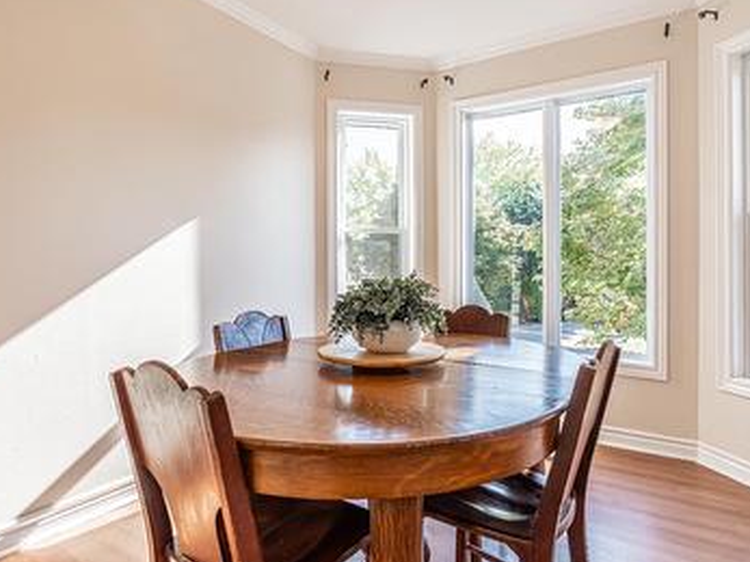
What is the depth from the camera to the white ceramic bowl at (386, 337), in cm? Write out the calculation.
Edge pixels: (356, 339), (424, 336)
Actual span across the view ≈ 22.1 cm
Apparent span = √((424 - 356)² + (339 - 336)²) = 68 px
Focal length ≈ 570 px
Depth = focal length × actual span / apparent span = 570 × 22.1 / 68 = 185.2 cm
